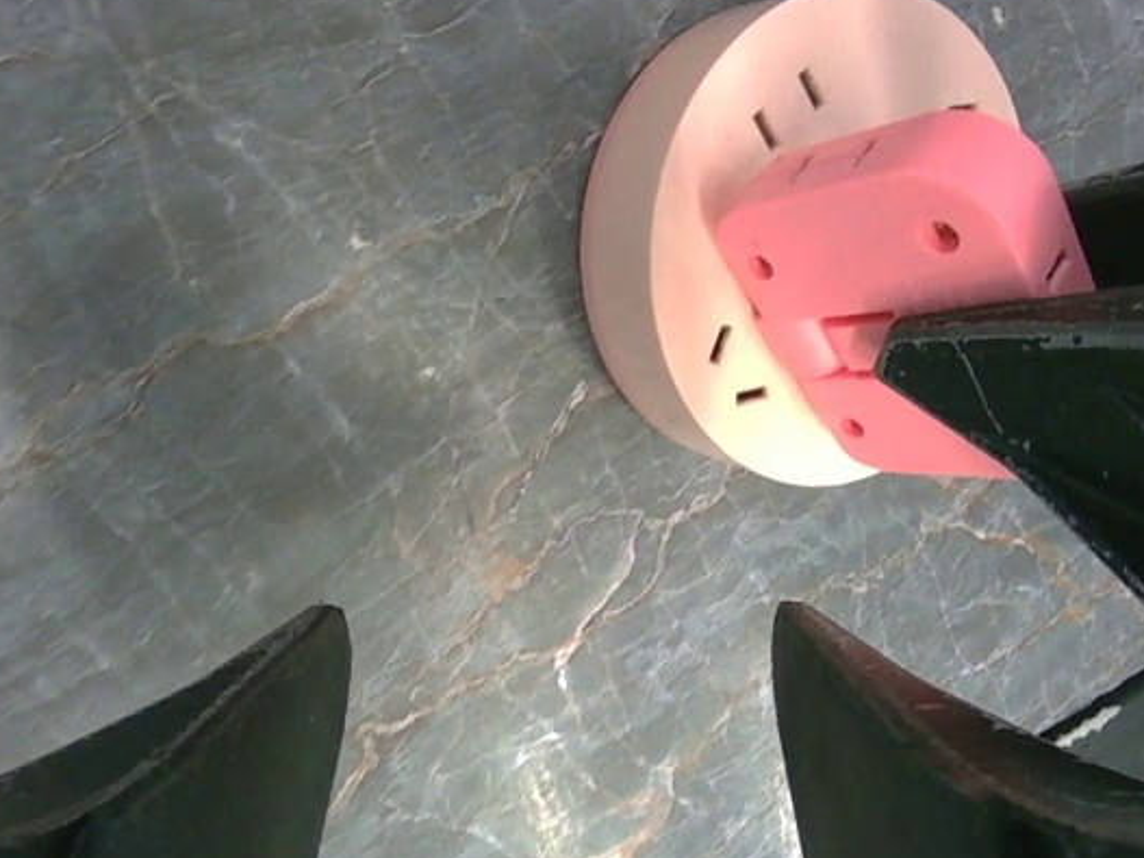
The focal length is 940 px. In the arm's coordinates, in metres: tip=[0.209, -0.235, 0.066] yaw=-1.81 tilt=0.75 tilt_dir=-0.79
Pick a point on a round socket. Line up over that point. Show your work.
Round socket: pixel (665, 226)
Spot straight below the gripper: (436, 531)
Error right in the picture ≈ 0.036 m
Error up in the picture ≈ 0.061 m
Picture right, in the arm's axes = (cos(yaw), sin(yaw)) = (cos(-1.81), sin(-1.81)) = (-0.237, -0.972)
Picture up, in the arm's axes = (-sin(yaw), cos(yaw)) = (0.972, -0.237)
Move = error right × picture right + error up × picture up = 0.036 × (-0.237, -0.972) + 0.061 × (0.972, -0.237) = (0.051, -0.049) m
New position = tip + move = (0.209, -0.235) + (0.051, -0.049) = (0.260, -0.284) m
Length of the move = √(0.051² + (-0.049)²) = 0.071 m
Lined up before moving (within 0.02 m)? 0.071 ≥ 0.02, so no
